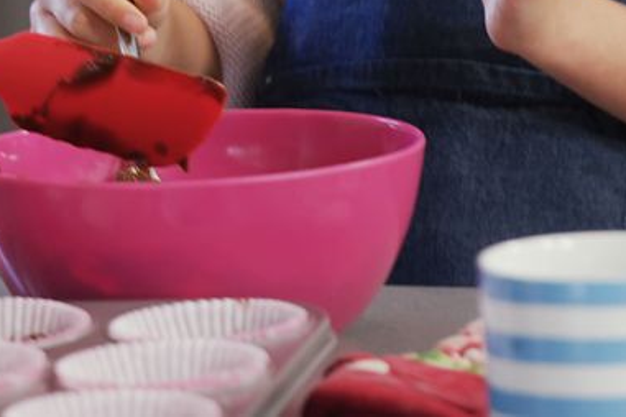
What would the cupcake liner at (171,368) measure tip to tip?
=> 0.08 metres
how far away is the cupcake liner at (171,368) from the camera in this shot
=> 1.29 metres
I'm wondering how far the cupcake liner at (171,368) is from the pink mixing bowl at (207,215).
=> 0.11 metres
